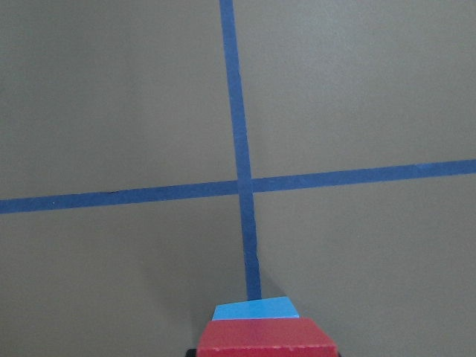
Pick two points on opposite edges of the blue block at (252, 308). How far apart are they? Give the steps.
True size: about 5.2 cm
Edge pixels: (214, 309), (293, 307)
Size in the image = sqrt((293 - 214)^2 + (309 - 307)^2) = 79 px
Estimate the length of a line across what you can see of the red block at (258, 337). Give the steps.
True size: about 5.2 cm
Edge pixels: (201, 337), (329, 337)
Size in the image = 329 - 201 = 128 px
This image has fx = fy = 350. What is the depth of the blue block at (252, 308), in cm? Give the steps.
Depth = focal length * true size / size in the image = 350 * 5.2 / 79 = 23.0 cm
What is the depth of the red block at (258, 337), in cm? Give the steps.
Depth = focal length * true size / size in the image = 350 * 5.2 / 128 = 14.2 cm
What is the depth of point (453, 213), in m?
0.24
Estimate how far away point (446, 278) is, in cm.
23.4
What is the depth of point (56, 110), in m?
0.25
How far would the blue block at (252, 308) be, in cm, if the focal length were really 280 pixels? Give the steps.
Depth = focal length * true size / size in the image = 280 * 5.2 / 79 = 18.4 cm
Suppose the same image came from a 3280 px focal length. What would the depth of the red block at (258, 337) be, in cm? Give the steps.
Depth = focal length * true size / size in the image = 3280 * 5.2 / 128 = 133.2 cm
